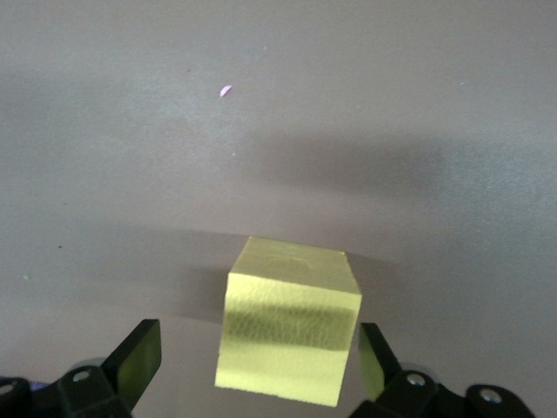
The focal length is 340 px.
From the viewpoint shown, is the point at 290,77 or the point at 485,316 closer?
the point at 290,77

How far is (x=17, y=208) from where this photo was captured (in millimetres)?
214

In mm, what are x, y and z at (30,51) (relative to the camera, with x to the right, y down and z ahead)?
(-146, -94, 195)

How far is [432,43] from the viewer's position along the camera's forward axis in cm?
18.6

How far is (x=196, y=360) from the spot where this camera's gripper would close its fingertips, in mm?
91

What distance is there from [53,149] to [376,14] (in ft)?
0.677

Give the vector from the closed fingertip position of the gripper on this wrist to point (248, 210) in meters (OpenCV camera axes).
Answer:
(-0.010, -0.064, 0.045)

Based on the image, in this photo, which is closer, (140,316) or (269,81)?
(269,81)

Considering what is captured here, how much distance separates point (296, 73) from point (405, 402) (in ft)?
0.549

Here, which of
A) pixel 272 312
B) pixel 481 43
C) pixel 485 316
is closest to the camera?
pixel 272 312

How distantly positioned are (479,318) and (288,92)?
187mm

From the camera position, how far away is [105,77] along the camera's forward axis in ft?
0.645

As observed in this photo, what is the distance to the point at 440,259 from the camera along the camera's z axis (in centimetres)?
21.0

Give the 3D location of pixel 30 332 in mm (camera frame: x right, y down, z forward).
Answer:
(-174, 83, 231)

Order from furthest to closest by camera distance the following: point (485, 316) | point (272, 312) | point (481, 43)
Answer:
point (485, 316)
point (481, 43)
point (272, 312)

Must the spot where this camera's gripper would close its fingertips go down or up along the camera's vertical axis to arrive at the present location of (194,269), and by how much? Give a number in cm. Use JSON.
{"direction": "up", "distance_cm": 2.6}

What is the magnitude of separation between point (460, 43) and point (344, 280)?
0.479 feet

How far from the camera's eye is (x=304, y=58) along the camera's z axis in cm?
19.0

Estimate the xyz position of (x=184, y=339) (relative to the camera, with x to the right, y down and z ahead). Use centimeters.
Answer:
(-6.5, 8.6, 22.8)

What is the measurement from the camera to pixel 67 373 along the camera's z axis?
0.105 m

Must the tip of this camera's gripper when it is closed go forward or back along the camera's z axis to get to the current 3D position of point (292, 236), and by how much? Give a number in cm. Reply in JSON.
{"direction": "forward", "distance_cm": 4.7}

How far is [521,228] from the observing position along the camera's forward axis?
0.204 metres

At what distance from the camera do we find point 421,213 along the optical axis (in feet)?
0.673

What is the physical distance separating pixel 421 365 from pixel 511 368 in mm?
59

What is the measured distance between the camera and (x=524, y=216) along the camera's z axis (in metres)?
0.203

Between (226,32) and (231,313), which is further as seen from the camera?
(226,32)

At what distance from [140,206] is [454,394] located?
188 millimetres
